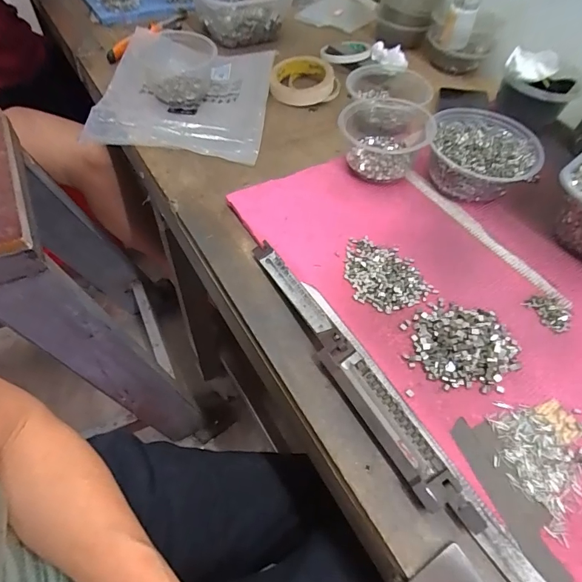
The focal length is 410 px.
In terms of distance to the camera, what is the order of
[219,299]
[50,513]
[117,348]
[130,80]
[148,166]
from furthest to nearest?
[117,348] → [130,80] → [148,166] → [219,299] → [50,513]

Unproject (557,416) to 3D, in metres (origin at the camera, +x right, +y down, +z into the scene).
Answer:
(0.229, 0.108, 0.352)

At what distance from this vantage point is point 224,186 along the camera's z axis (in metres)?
0.501

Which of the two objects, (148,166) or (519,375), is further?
(148,166)

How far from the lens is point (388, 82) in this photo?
2.103 ft

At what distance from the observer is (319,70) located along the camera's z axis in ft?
2.087

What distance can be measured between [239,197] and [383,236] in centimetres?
17.1

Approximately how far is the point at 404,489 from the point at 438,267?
0.745ft

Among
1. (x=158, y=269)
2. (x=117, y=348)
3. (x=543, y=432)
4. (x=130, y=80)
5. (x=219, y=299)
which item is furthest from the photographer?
(x=158, y=269)

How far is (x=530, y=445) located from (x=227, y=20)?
753 mm

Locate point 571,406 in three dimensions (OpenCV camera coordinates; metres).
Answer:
(0.245, 0.101, 0.357)

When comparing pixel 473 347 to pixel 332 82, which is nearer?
pixel 473 347

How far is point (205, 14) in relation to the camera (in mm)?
698

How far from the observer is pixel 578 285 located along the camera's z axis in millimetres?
444

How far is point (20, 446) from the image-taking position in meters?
0.322

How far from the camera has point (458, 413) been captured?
1.147ft

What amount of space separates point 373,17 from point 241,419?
92.1 centimetres

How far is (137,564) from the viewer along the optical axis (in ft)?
0.941

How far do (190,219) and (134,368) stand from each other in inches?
15.55

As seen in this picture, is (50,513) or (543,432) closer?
(50,513)

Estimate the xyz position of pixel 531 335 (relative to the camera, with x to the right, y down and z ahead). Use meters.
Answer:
(0.234, 0.043, 0.397)

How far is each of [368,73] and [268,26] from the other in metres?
0.229

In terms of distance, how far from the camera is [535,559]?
0.290 metres
